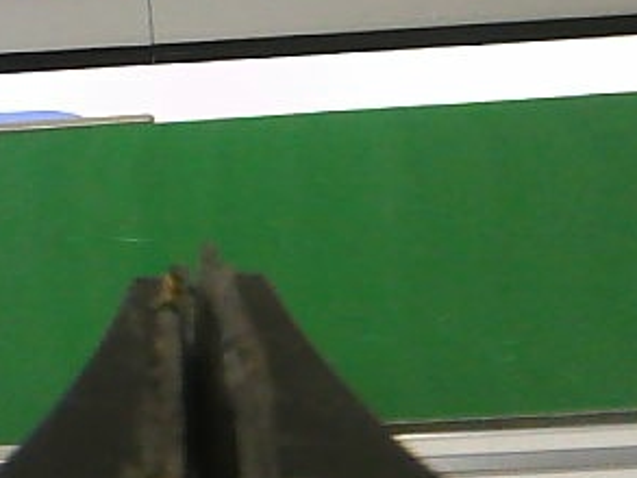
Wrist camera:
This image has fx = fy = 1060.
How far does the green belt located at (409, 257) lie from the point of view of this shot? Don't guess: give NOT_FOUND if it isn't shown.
Approximately 309 mm
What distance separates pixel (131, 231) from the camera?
Approximately 320 mm
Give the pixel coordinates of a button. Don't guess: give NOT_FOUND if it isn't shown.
NOT_FOUND
